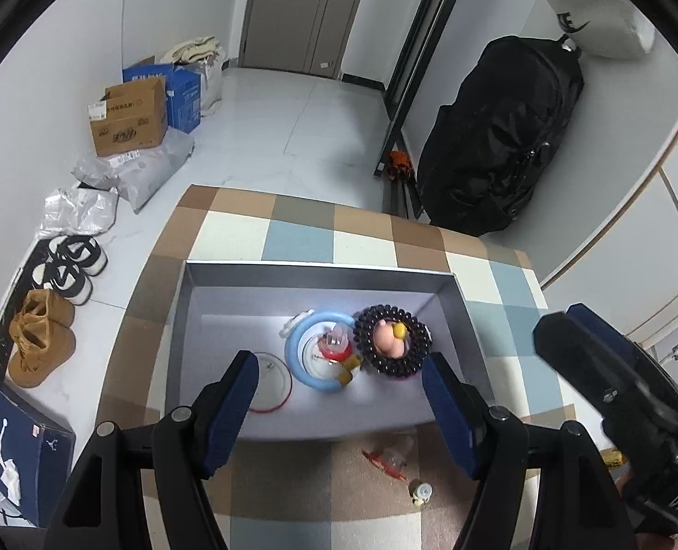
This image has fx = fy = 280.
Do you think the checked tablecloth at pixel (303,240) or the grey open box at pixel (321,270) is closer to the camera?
The grey open box.
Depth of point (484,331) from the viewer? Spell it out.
Twenty-five centimetres.
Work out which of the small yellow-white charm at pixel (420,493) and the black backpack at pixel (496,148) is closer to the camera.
The small yellow-white charm.
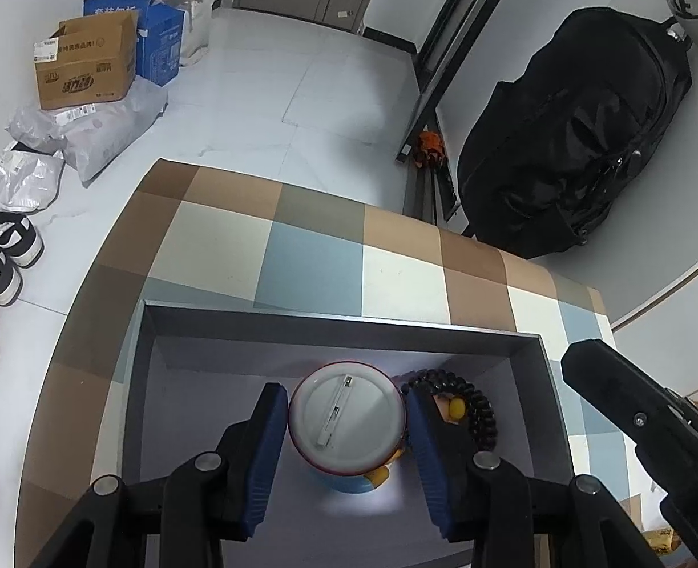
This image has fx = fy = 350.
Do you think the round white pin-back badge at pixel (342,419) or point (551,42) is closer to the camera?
The round white pin-back badge at pixel (342,419).
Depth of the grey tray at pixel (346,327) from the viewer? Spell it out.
Thirteen centimetres.
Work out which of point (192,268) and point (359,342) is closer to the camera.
Point (359,342).
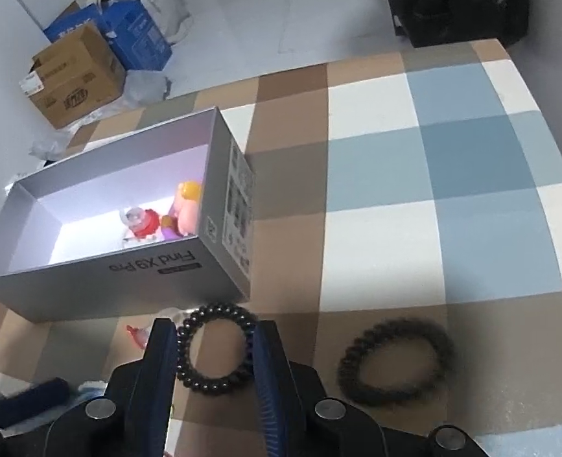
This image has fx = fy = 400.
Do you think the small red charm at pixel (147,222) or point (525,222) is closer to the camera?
Point (525,222).
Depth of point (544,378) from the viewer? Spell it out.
Fourteen centimetres.
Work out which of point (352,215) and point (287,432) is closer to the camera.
Point (287,432).
